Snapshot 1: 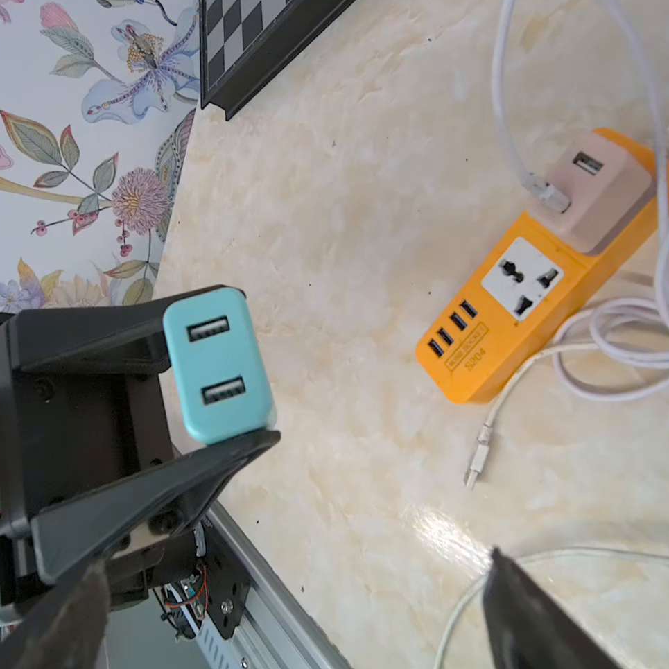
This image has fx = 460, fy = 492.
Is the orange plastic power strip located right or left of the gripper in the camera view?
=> right
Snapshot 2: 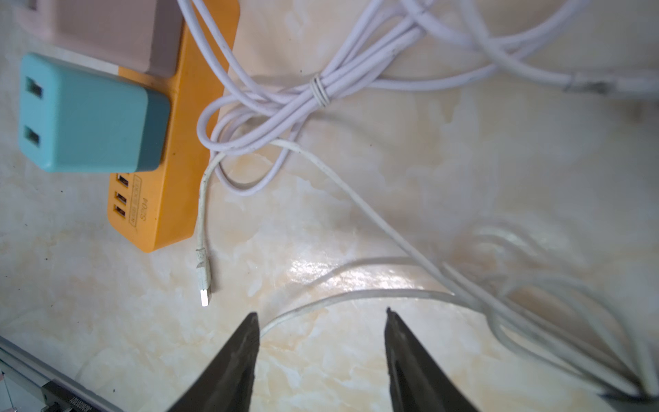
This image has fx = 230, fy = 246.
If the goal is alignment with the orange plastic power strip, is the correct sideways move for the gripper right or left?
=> left
